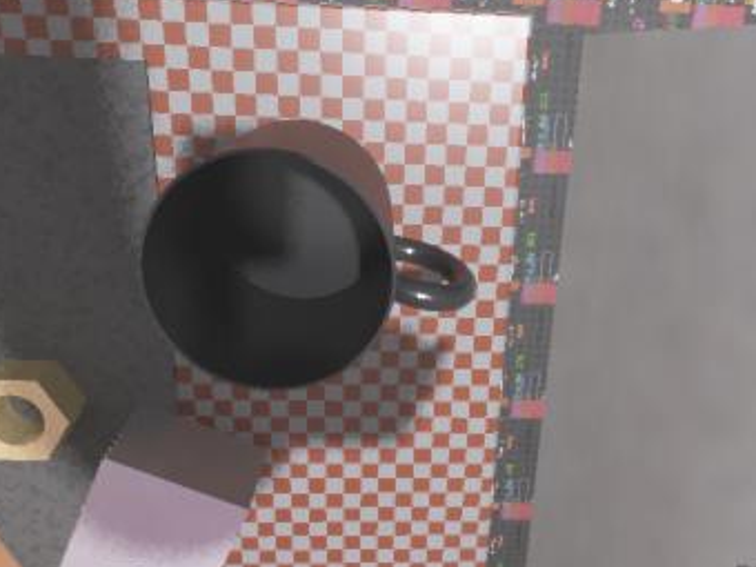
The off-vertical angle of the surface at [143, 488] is 89°.
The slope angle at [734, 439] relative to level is 90°.
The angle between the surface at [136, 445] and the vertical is 0°.
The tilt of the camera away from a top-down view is 18°.
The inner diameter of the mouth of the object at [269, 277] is 76mm.
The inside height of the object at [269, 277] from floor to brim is 86mm.
